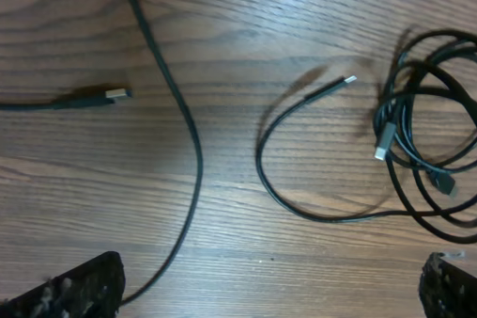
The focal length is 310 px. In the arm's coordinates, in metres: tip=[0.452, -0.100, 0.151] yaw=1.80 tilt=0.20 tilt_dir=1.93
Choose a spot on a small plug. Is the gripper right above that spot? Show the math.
Small plug: at (441, 180)
Going straight down, the gripper lands at: (235, 123)
Offset right in the image ≈ 0.193 m
Offset up in the image ≈ -0.065 m
Image right, in the arm's axes = (cos(yaw), sin(yaw)) = (cos(1.80), sin(1.80)) = (-0.227, 0.974)
Image up, in the arm's axes = (-sin(yaw), cos(yaw)) = (-0.974, -0.227)
Move = offset right · image right + offset up · image up = 0.193 · (-0.227, 0.974) + (-0.065) · (-0.974, -0.227) = (0.019, 0.203) m
Goal = tip + move = (0.452, -0.100) + (0.019, 0.203) = (0.471, 0.103) m
Length of the move = √(0.019² + 0.203²) = 0.204 m
Lined up (within 0.02 m)? 0.204 ≥ 0.02, so no
